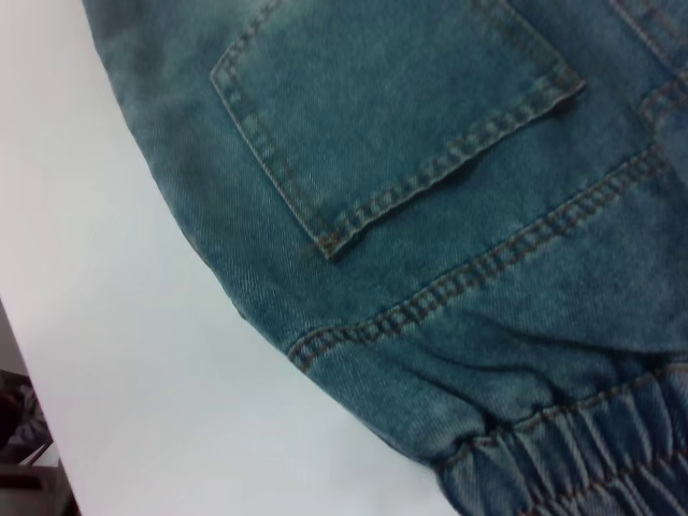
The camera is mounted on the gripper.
Query: Find the depth of point (142,214). (in cm) Format: JSON
Result: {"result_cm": 29.5}
Query: For this image, determine the depth of point (2,60). (in cm) Format: JSON
Result: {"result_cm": 36.6}
Query: Using depth, how far is point (142,214) from point (94,482)? (in cm) Format: JSON
Result: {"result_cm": 11.4}
